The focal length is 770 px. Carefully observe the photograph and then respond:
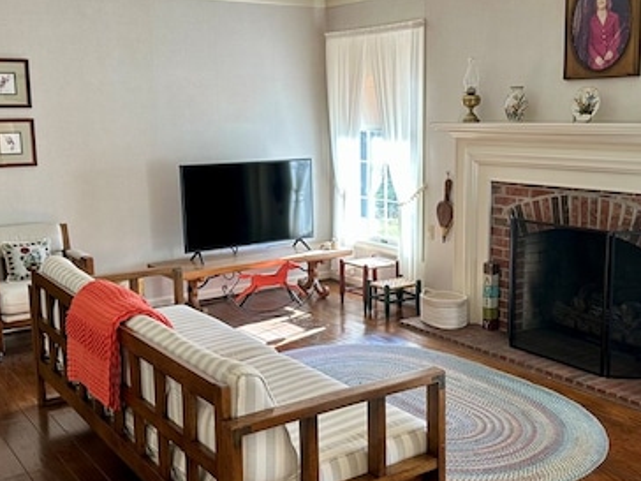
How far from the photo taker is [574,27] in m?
4.51

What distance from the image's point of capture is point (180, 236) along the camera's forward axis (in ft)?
20.5

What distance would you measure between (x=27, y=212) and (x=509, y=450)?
12.5ft

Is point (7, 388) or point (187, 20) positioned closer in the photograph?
point (7, 388)

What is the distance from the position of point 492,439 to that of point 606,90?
2.17 metres

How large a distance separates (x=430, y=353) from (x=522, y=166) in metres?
1.33

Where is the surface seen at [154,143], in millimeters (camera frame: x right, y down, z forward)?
(-1280, -747, 6006)

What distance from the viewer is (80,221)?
5778 mm

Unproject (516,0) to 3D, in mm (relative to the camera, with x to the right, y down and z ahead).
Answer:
(1262, -1536, 4873)

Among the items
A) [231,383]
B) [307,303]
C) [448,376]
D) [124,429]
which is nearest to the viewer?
[231,383]

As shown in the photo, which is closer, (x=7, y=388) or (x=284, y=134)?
(x=7, y=388)

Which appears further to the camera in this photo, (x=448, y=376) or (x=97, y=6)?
(x=97, y=6)

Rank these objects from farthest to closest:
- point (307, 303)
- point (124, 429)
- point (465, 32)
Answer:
point (307, 303), point (465, 32), point (124, 429)

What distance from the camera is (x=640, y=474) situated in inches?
126

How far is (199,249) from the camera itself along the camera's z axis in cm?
601

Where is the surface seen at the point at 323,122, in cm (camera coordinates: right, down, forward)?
(3, -104, 681)

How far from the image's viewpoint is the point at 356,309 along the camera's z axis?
237 inches

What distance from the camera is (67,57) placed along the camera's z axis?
5556mm

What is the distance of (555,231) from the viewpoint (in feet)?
15.9

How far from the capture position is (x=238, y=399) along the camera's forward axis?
2230 millimetres

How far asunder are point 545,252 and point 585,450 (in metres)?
1.79

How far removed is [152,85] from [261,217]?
4.34 ft

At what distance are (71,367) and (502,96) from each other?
10.6 feet
